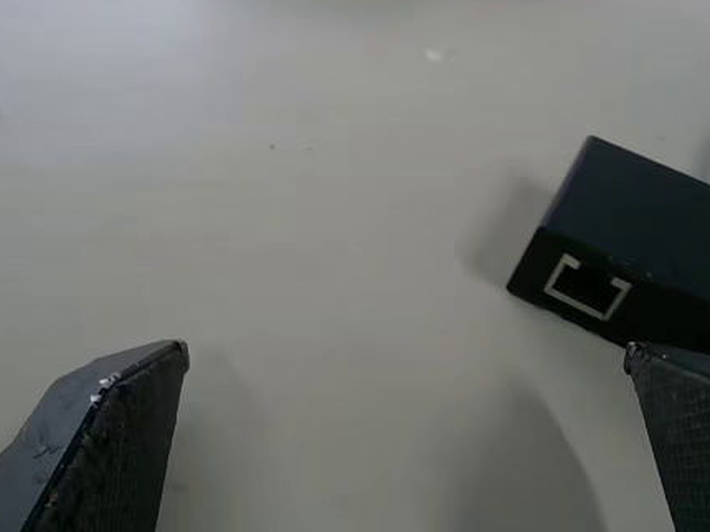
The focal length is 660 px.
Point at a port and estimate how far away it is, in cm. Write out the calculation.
Pixel: (577, 285)
Endpoints: (554, 271), (620, 305)
Size in the image = sqrt((620 - 554)**2 + (305 - 271)**2) = 74 px
Real size ~ 1.5 cm
Depth = focal length * real size / size in the image = 660 * 1.5 / 74 = 13.4 cm
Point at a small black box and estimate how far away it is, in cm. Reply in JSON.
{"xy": [643, 255], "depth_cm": 12.6}
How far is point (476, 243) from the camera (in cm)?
15.3
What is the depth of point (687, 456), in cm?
8.4
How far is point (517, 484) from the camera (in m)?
0.113
